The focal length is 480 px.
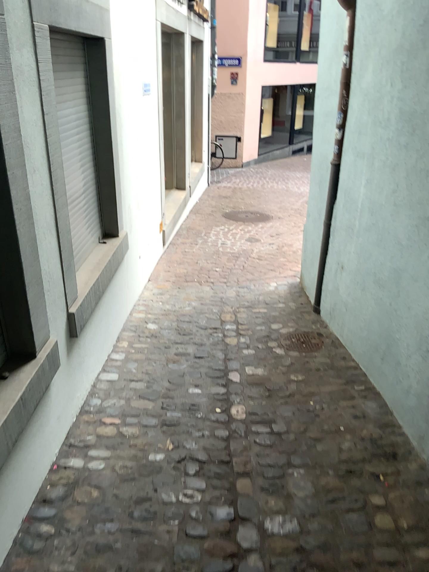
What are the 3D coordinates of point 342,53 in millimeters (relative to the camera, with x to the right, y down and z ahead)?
(802, -1413, 2969)

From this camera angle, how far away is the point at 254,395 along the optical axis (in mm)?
2607

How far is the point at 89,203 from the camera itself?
9.18 ft

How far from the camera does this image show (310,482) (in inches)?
78.5

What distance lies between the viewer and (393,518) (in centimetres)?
182

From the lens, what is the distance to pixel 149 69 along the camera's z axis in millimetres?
3258

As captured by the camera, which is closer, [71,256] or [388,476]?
[388,476]

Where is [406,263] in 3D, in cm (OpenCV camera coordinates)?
(92, -8, 226)

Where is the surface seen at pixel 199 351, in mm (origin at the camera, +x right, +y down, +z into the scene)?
(-96, 462, 3088)

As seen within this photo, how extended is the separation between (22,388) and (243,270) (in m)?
3.09

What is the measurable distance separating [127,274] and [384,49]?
208 cm

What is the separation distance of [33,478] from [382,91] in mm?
2404

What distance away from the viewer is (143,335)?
10.6ft

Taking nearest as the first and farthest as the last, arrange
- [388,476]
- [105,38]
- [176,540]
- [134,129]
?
[176,540], [388,476], [105,38], [134,129]

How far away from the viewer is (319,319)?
352 cm

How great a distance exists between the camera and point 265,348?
124 inches

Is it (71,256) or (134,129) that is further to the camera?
(134,129)

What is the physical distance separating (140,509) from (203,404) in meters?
0.76

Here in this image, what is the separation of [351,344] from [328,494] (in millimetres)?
1191

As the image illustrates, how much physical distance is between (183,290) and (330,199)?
1.47 m

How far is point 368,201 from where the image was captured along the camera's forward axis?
2654 mm

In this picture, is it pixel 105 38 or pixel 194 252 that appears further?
pixel 194 252

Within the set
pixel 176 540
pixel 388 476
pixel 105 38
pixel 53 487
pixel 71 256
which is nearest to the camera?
pixel 176 540
